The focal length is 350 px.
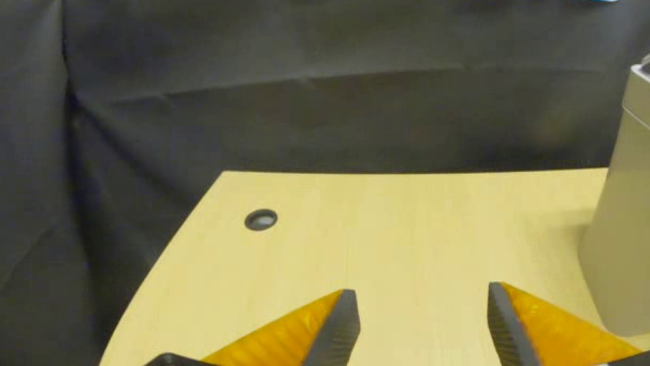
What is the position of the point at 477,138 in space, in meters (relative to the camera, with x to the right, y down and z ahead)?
(0.295, -0.095, 0.613)

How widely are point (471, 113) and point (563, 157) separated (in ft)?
0.809

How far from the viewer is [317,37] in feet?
1.806

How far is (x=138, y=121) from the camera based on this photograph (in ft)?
2.376

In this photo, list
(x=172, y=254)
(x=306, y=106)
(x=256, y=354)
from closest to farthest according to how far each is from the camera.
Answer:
1. (x=256, y=354)
2. (x=172, y=254)
3. (x=306, y=106)

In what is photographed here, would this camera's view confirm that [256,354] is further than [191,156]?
No

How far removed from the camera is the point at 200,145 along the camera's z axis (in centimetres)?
73.3

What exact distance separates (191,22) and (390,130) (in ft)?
1.522

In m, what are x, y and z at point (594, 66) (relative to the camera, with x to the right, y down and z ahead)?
(0.483, -0.237, 0.447)

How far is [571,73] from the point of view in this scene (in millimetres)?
476

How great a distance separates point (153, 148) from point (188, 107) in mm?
176

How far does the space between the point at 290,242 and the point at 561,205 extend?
44.5cm

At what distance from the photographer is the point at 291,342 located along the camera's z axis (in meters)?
0.113

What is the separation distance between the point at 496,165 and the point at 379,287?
41.1 cm

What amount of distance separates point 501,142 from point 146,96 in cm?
77.0

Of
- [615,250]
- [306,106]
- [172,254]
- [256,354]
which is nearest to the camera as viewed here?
[256,354]

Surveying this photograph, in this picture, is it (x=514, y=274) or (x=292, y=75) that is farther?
(x=292, y=75)

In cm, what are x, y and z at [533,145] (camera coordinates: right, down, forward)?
(41.6, -8.0, 59.4)

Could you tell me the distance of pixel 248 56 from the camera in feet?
1.943

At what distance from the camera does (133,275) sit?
3.070 ft

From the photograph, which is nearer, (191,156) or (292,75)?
(292,75)

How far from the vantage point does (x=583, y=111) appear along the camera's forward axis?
0.514m

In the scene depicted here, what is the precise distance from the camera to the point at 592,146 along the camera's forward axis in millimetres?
559
